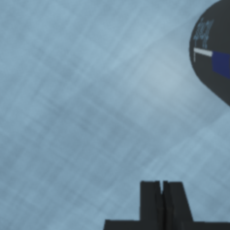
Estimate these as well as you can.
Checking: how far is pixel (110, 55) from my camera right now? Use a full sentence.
Pixel (110, 55) has a depth from the camera of 18.4 cm.
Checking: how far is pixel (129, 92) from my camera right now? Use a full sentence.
Pixel (129, 92) has a depth from the camera of 18.8 cm.
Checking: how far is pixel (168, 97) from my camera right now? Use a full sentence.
Pixel (168, 97) has a depth from the camera of 18.6 cm.
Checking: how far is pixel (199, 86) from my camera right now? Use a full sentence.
Pixel (199, 86) has a depth from the camera of 18.2 cm.
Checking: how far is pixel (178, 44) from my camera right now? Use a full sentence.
Pixel (178, 44) has a depth from the camera of 17.7 cm.
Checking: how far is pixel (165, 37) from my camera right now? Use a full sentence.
Pixel (165, 37) has a depth from the camera of 17.7 cm.
